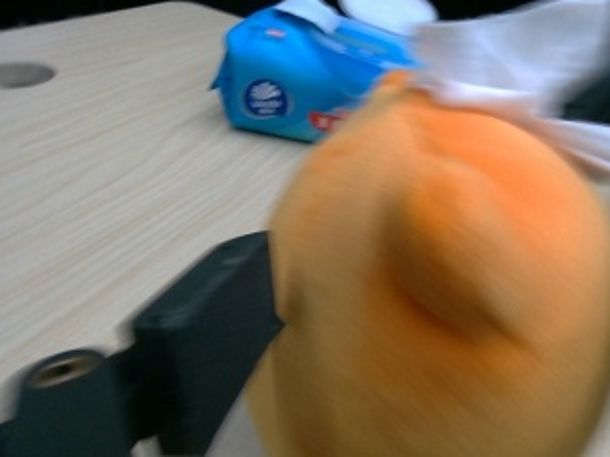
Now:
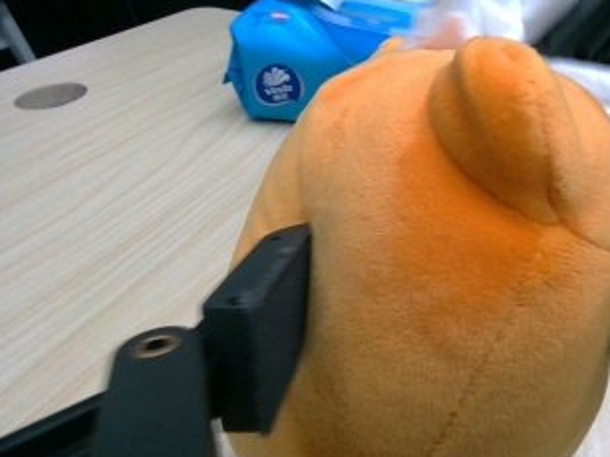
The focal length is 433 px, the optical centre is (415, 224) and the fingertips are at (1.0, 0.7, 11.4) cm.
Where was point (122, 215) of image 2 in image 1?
[93, 213]
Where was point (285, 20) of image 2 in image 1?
[280, 38]
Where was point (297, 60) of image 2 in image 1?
[288, 79]
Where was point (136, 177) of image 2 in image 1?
[108, 175]
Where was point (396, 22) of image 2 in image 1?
[388, 55]
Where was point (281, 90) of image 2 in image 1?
[268, 105]
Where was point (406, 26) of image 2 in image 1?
[399, 61]
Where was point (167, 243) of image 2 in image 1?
[142, 247]
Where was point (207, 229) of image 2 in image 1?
[185, 237]
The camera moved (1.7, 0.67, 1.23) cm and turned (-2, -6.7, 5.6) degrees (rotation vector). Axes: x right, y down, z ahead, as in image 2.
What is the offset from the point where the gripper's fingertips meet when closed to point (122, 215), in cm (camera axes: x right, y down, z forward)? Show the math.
Match in image 1: (93, 213)
Lens distortion: small
Without the rotation = (93, 213) rotated by (2, 6.7, -5.6) degrees = (165, 226)
Disparity in x = 165 - 122 = 43 px
Pixels from centre = 165 - 415 = -250 px
Depth = (focal length * move right - pixels from centre * move ahead) / disparity = (433 * 1.7 - (-250) * 1.23) / 43 = (736.1 - (-307.5)) / 43 = 1043.6 / 43 = 24.3 cm
Right of the camera: about -16.7 cm
Down from the camera: about -0.5 cm
Offset = (right, down, depth) - fingertips = (-16.7, -0.5, 24.3) - (1.0, 0.7, 11.4) = (-17.7, -1.2, 12.9) cm
Would closing now pinch that exact spot? no
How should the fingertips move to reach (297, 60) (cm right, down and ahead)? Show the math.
Match in image 1: (288, 79)
Lens distortion: small
Without the rotation = (288, 79) rotated by (2, 6.7, -5.6) degrees = (326, 77)
Disparity in x = 326 - 297 = 29 px
Pixels from centre = 326 - 415 = -89 px
Depth = (focal length * move right - pixels from centre * move ahead) / disparity = (433 * 1.7 - (-89) * 1.23) / 29 = (736.1 - (-109.47)) / 29 = 845.57 / 29 = 29.2 cm
Right of the camera = (x - centre x) * depth / focal length = (297 - 415) * 29.2 / 433 = -8.0 cm
Down from the camera = (y - centre y) * depth / focal length = (60 - 224) * 29.2 / 433 = -11.1 cm
Offset = (right, down, depth) - fingertips = (-8.0, -11.1, 29.2) - (1.0, 0.7, 11.4) = (-9.0, -11.8, 17.8) cm
Would closing now pinch that exact spot? no
